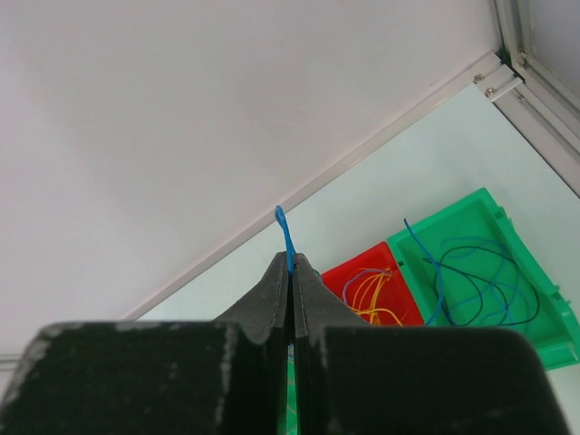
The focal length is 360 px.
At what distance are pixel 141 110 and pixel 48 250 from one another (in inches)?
12.60

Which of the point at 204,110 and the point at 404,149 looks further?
the point at 404,149

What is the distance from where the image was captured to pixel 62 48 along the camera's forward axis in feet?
1.084

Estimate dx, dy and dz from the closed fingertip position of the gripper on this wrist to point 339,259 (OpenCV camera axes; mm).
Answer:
(71, 44, 394)

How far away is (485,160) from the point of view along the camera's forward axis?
0.457 meters

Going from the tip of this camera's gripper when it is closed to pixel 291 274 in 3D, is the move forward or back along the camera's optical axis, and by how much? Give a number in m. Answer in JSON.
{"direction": "back", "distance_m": 0.034}

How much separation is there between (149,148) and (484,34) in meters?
0.474

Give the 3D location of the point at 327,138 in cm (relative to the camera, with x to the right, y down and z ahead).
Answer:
(5.2, -12.7, 54.9)

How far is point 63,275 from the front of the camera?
63.3 cm

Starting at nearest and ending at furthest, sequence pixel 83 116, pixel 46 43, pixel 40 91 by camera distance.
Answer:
pixel 46 43 → pixel 40 91 → pixel 83 116

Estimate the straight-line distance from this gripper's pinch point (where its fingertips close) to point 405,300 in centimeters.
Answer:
28.2

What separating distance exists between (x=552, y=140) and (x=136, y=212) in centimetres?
58.4

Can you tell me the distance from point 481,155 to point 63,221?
1.954 feet

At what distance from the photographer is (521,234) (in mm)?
411

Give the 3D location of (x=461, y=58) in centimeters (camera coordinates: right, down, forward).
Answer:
(23.9, -23.0, 50.0)

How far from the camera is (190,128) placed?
45.3 cm

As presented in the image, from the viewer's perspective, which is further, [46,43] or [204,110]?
[204,110]

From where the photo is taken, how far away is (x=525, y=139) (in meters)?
0.448

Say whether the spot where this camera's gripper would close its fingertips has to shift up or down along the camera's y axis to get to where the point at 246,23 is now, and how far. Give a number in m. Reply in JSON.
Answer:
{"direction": "up", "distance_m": 0.221}

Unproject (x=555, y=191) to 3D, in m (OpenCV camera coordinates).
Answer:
(0.301, -0.033, 0.404)

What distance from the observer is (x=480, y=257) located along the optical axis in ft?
1.386

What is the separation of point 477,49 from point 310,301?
544 millimetres

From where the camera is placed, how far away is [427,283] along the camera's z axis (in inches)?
17.03

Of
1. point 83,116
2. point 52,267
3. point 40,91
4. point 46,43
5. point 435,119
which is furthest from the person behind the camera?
point 52,267

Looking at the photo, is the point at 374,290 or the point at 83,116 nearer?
the point at 83,116

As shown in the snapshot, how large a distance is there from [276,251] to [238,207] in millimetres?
103

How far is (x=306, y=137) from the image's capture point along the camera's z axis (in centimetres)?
53.3
